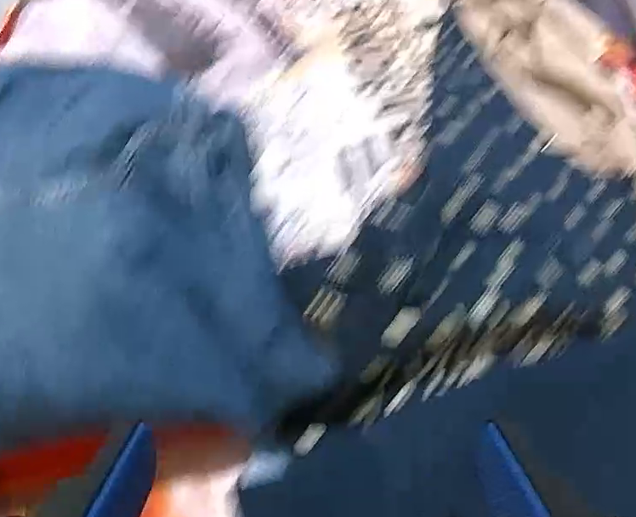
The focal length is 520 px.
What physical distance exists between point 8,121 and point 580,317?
34.9 centimetres

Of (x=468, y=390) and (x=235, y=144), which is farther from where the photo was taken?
(x=235, y=144)

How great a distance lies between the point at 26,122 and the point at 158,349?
0.180 m

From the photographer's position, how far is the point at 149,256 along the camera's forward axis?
0.231 meters

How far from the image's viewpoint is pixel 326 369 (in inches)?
7.80

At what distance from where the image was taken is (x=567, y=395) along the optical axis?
0.693 feet

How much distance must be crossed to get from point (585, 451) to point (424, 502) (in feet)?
0.263

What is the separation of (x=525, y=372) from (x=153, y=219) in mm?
185

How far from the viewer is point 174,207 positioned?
0.237 metres

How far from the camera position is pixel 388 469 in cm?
18.0

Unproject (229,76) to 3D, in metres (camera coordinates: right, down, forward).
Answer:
(-0.085, -0.178, 0.485)

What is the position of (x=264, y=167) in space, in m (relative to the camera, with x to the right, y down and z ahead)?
(-0.039, -0.067, 0.379)

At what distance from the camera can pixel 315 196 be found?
0.354 metres

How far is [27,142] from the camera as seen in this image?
0.271 meters

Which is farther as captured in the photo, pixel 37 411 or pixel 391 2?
pixel 391 2

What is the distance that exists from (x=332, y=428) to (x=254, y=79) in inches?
14.92

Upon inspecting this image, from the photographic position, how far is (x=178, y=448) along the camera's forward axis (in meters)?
0.258

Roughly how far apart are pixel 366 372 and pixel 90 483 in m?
0.134

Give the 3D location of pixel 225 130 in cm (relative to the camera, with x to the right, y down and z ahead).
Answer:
(-4.9, -6.8, 26.9)

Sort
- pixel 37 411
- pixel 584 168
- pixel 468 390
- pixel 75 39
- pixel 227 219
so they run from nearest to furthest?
pixel 37 411 < pixel 468 390 < pixel 227 219 < pixel 584 168 < pixel 75 39

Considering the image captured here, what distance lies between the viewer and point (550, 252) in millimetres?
262

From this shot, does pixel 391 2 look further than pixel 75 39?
Yes

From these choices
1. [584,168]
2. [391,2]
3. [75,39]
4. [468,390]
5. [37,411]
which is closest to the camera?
[37,411]
